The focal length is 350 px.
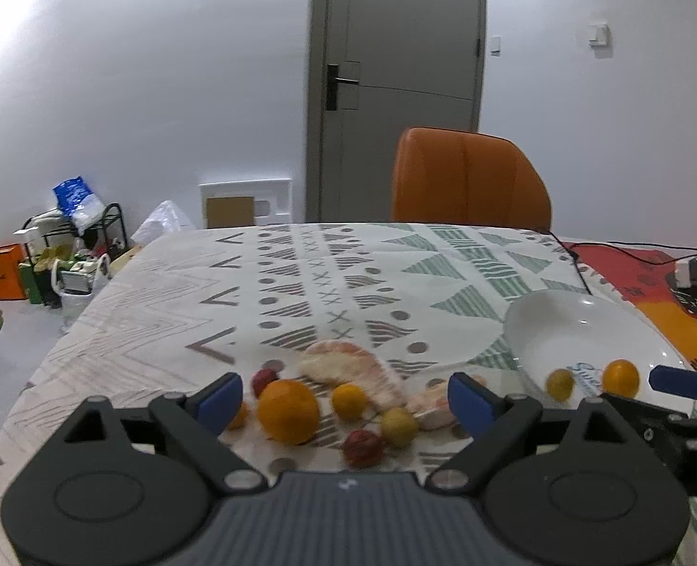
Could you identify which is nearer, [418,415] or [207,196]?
[418,415]

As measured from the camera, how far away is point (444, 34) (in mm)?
1402

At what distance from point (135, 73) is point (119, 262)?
950 millimetres

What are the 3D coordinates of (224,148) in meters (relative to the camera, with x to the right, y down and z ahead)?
(-0.594, -0.650, 1.538)

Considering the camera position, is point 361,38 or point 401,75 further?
point 401,75

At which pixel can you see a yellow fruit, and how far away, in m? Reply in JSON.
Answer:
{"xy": [399, 427], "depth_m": 0.203}

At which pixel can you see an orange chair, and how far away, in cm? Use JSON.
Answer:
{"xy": [468, 181], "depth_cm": 84.2}

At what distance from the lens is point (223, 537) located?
42mm

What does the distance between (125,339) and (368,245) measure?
12.92 inches

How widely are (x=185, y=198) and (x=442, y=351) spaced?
1.67 m

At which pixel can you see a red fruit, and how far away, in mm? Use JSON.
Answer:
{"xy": [362, 446], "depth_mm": 193}

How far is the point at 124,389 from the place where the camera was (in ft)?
0.75

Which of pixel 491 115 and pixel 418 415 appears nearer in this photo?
pixel 418 415

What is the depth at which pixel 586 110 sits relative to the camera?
89.9cm

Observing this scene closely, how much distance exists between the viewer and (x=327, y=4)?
126.8 centimetres

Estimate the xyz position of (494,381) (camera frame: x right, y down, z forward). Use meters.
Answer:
(0.119, 0.080, 0.262)

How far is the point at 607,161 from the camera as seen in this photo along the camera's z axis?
0.86 meters

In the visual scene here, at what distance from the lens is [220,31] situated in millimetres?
1255

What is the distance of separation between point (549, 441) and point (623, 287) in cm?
53.2

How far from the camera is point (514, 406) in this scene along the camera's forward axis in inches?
3.49

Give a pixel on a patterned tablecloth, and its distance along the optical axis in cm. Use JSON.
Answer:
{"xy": [302, 280], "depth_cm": 39.6}
